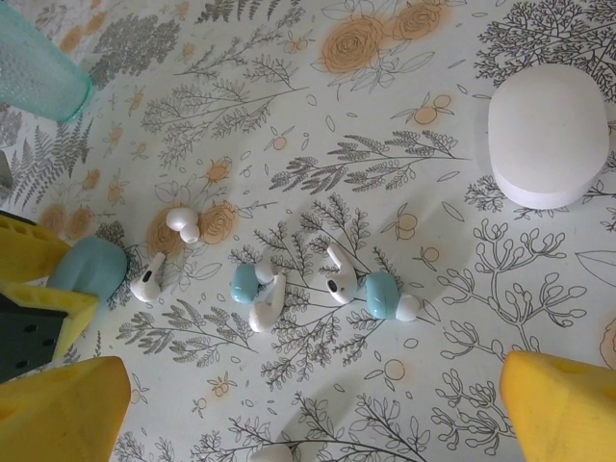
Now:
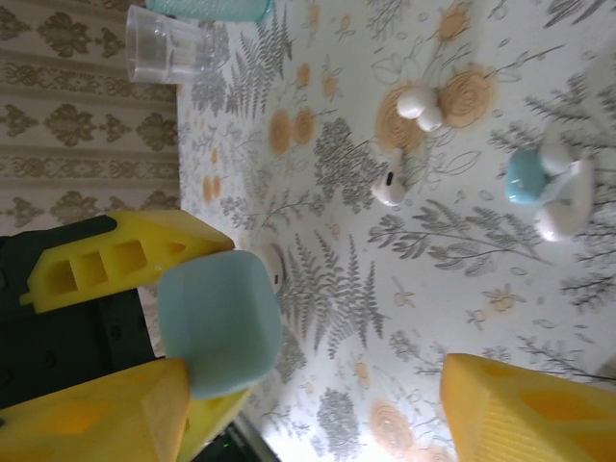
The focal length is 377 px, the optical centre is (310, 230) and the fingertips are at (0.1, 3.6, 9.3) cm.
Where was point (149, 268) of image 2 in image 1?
out of view
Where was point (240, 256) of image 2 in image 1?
out of view
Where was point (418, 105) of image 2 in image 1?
[182, 221]
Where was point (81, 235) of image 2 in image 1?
out of view
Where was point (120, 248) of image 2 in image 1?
out of view
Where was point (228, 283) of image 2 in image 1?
out of view
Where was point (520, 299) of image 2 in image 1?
[234, 384]
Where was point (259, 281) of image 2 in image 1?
out of view
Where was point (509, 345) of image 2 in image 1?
[222, 427]
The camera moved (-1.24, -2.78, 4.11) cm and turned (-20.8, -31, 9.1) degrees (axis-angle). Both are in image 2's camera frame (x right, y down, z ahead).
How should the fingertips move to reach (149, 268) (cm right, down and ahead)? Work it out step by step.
Match in image 1: out of view, so can't triangulate
Depth ≈ 12.0 cm
Right of the camera = (x - centre x) × depth / focal length = (149 - 310) × 12.0 / 377 = -5.1 cm
Down from the camera = (y - centre y) × depth / focal length = (268 - 230) × 12.0 / 377 = 1.2 cm
From the fingertips = (right, down, depth) - fingertips = (-5.1, 1.2, 12.0) - (0.1, 3.6, 9.3) = (-5.2, -2.4, 2.7) cm
Would the fingertips close on that exact spot? no
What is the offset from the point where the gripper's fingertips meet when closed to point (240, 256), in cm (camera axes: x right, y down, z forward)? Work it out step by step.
Match in image 1: out of view, so can't triangulate
Depth ≈ 10.8 cm
Right of the camera = (x - centre x) × depth / focal length = (240 - 310) × 10.8 / 377 = -2.0 cm
Down from the camera = (y - centre y) × depth / focal length = (256 - 230) × 10.8 / 377 = 0.7 cm
From the fingertips = (right, down, depth) - fingertips = (-2.0, 0.7, 10.8) - (0.1, 3.6, 9.3) = (-2.1, -2.9, 1.5) cm
Would the fingertips close on that exact spot? no
